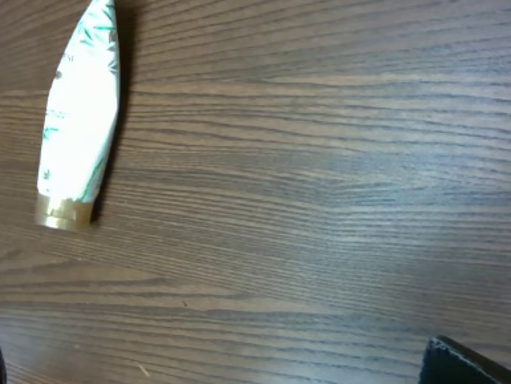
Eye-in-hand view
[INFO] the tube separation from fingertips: 12.1 inches.
